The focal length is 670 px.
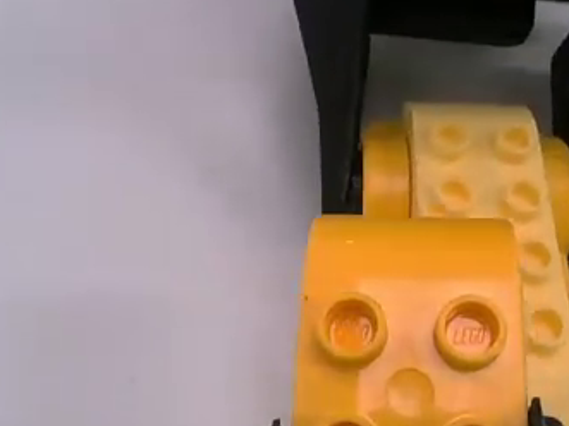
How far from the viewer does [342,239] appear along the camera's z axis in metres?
0.102

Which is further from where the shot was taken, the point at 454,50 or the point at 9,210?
the point at 454,50

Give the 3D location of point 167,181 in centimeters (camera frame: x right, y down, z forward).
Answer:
(-3.4, -0.9, 20.5)

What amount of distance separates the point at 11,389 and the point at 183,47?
0.393 feet

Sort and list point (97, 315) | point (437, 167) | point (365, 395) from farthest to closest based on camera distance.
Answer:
point (97, 315)
point (437, 167)
point (365, 395)

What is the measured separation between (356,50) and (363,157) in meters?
0.027

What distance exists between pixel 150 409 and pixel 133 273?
3.8 centimetres

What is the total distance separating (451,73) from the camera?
224 mm

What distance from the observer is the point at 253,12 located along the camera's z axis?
24.1 centimetres

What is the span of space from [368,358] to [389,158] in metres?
0.087

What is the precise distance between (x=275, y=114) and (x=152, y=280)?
2.61 inches

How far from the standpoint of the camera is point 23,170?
0.684ft

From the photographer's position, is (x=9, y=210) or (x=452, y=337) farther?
(x=9, y=210)

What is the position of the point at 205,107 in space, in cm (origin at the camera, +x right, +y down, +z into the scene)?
(-2.4, -3.3, 21.9)

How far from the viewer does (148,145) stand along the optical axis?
212 millimetres

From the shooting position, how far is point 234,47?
0.232 meters

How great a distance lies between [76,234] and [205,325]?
0.047 m

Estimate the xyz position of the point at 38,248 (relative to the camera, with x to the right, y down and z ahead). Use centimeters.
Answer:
(-6.7, 1.0, 19.5)

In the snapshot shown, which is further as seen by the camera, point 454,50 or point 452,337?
point 454,50

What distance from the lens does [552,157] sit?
166 mm

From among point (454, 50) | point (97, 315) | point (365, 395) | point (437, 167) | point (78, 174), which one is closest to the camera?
point (365, 395)

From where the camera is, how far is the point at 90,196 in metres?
0.203

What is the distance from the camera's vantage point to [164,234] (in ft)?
0.642
